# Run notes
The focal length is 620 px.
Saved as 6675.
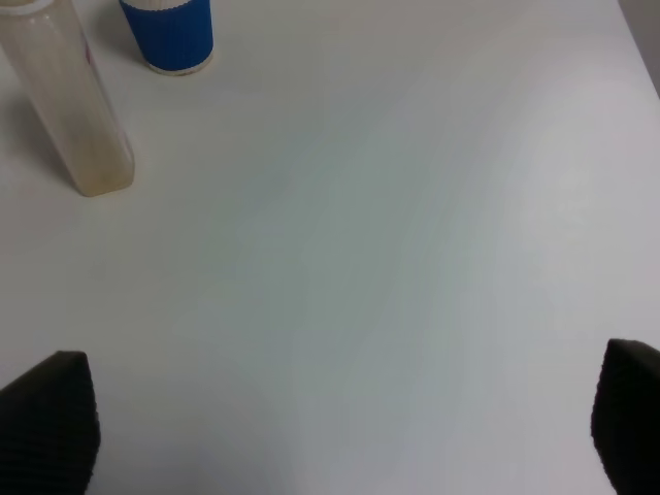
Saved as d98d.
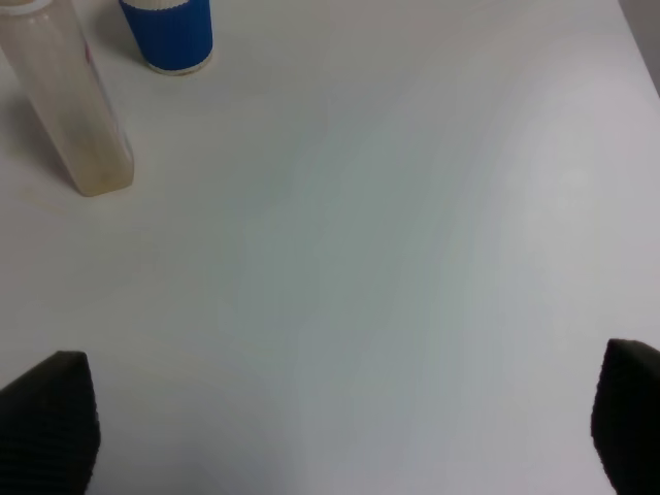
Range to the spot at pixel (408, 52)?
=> About 52.9 cm.
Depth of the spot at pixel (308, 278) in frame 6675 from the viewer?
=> I'd estimate 39.3 cm.
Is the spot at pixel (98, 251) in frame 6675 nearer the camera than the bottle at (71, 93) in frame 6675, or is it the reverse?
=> Looks like the bottle at (71, 93) in frame 6675.
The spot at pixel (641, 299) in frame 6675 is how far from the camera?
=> The spot at pixel (641, 299) in frame 6675 sits about 38.5 cm away.
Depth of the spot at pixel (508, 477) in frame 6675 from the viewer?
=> I'd say 32.0 cm.
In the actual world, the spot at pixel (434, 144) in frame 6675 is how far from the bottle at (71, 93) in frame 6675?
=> Around 25.0 cm, point to point.
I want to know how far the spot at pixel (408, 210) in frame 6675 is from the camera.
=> Around 42.6 cm.
